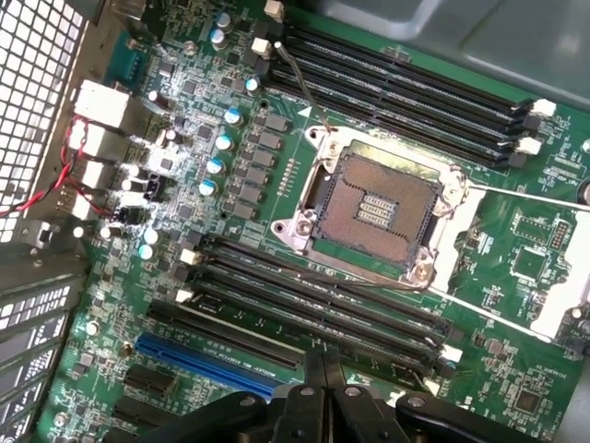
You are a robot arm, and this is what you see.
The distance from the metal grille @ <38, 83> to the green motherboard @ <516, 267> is 25.6 centimetres.
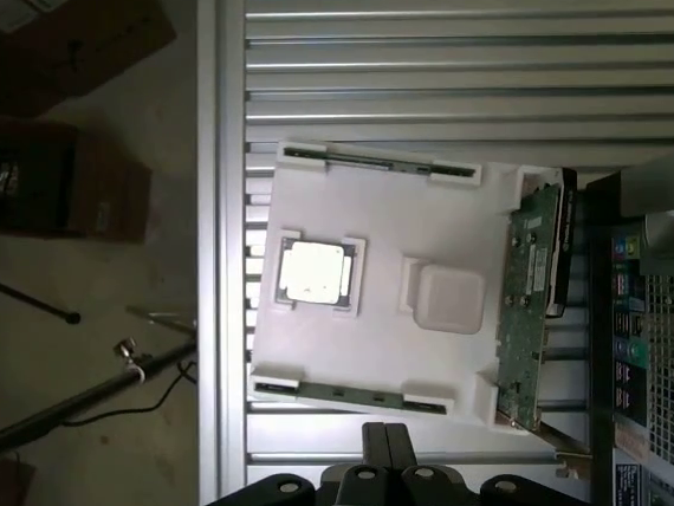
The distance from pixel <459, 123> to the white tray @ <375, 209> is 9.3 centimetres.
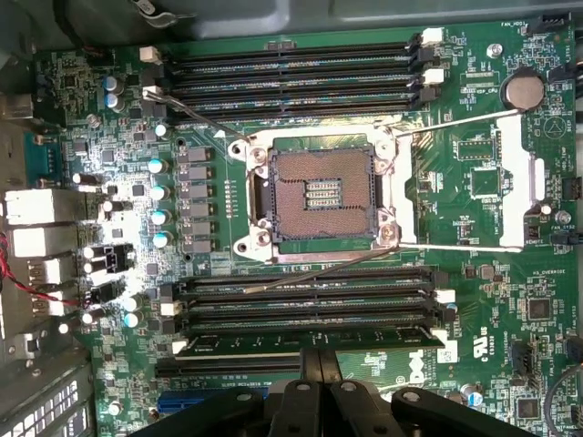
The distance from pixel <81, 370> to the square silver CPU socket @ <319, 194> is 17.1 centimetres.
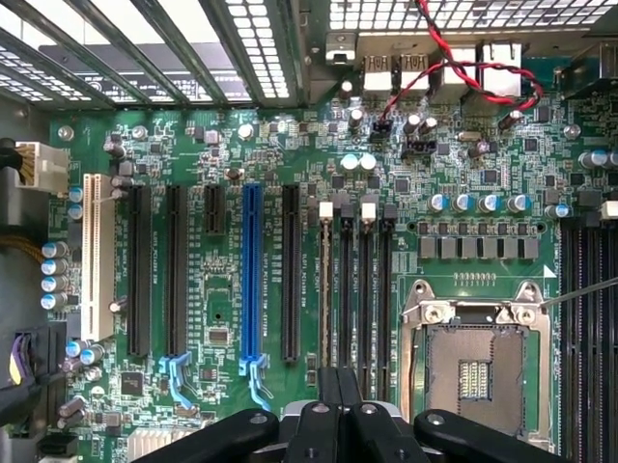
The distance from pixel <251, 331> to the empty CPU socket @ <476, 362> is 11.8 centimetres.
